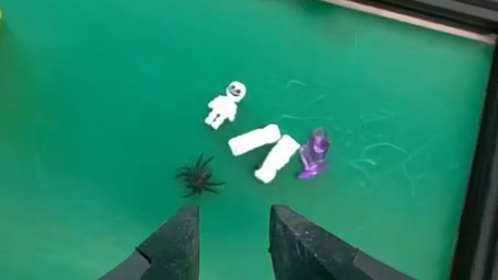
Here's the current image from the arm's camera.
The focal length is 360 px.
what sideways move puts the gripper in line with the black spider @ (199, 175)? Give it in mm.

left 18 mm

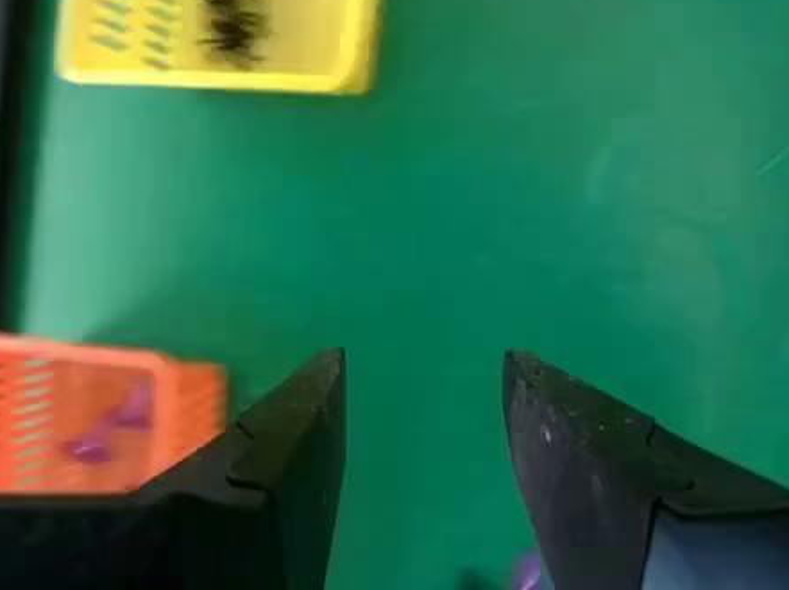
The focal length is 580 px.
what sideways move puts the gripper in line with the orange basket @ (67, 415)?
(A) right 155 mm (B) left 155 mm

B

